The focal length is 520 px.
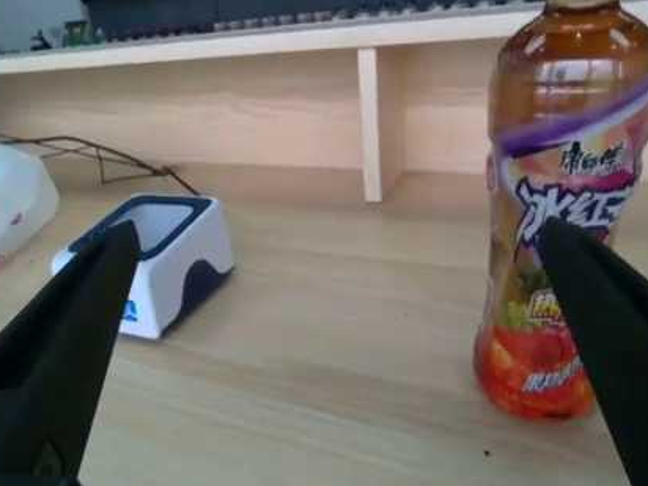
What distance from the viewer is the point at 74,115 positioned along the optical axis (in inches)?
32.16

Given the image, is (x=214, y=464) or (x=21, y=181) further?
(x=21, y=181)

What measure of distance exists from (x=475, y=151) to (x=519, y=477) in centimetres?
39.4

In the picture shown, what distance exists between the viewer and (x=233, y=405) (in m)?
0.302

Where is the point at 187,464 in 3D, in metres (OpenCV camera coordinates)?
(-0.072, 0.118, 0.267)

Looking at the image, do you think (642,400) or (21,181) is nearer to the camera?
(642,400)

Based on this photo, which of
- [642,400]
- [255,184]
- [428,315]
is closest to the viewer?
[642,400]

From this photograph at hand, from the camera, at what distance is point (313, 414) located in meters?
0.290

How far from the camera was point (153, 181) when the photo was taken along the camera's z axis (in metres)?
0.699

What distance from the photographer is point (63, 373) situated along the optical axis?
80mm

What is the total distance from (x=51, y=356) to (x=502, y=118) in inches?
7.41

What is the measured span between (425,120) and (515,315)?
1.214ft

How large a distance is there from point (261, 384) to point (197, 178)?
43.7 centimetres

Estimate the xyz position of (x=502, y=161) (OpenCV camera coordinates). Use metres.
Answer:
(0.073, -0.034, 0.216)

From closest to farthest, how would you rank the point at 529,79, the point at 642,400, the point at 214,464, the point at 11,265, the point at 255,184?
the point at 642,400 → the point at 529,79 → the point at 214,464 → the point at 11,265 → the point at 255,184

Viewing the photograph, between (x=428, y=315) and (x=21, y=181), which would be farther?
(x=21, y=181)

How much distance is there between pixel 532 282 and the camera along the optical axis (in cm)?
23.3

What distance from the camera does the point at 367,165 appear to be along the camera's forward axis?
0.540m

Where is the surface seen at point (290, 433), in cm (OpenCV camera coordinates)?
(-1.9, 10.5, 27.9)

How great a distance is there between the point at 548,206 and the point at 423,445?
136mm

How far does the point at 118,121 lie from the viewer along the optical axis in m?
0.785

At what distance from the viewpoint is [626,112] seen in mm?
185

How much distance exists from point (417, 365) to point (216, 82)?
50.7cm
